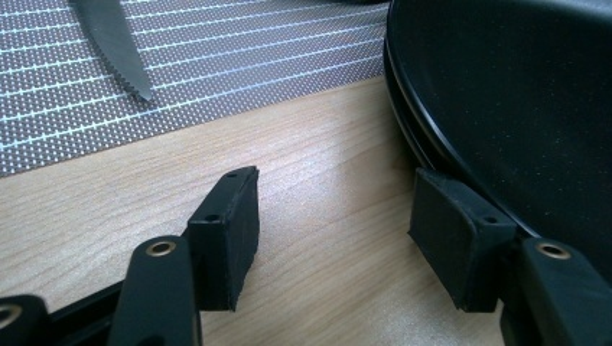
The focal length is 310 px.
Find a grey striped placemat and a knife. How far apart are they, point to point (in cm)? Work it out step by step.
Grey striped placemat: pixel (238, 55), depth ≈ 15.2 cm
Knife: pixel (104, 39), depth ≈ 13.5 cm
Offset across the image ≈ 5.5 cm
Depth offset = 15.2 − 13.5 = 1.7 cm
Distance = √(offset across the image² + depth offset²) = √(5.5² + 1.7²) = 5.8 cm
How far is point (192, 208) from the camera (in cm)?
10.8
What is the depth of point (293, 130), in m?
0.14
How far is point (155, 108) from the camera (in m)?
0.13
